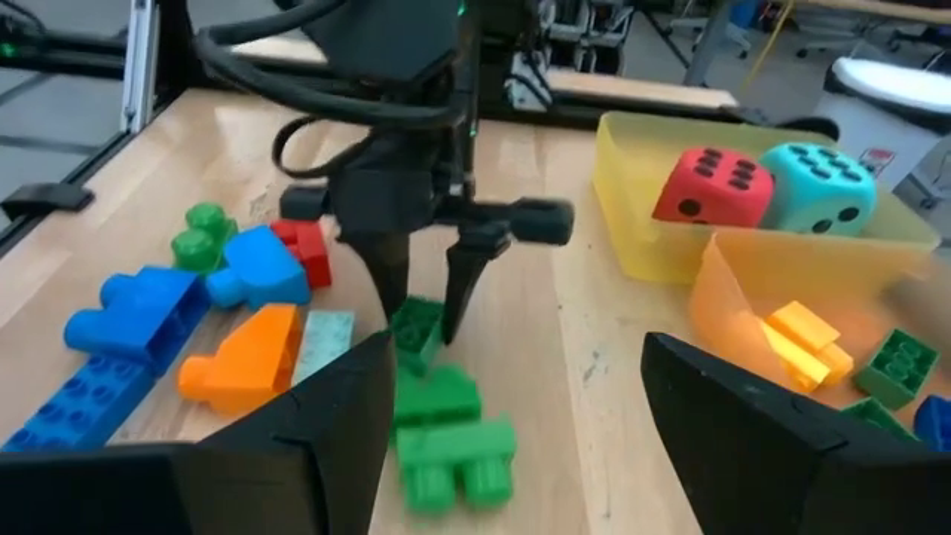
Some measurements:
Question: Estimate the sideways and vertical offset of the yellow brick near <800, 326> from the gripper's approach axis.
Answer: 21.9 cm to the right and 10.2 cm down

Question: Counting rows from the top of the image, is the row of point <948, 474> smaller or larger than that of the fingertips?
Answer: Larger

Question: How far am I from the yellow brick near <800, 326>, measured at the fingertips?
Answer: 32.1 cm

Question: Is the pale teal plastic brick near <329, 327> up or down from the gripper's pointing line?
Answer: Down

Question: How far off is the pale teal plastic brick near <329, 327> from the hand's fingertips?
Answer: 24.6 cm

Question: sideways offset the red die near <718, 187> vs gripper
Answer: 17.8 cm to the right

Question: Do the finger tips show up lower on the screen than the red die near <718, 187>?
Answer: Yes

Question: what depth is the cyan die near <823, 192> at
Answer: 39.9 cm

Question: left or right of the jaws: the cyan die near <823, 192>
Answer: Right

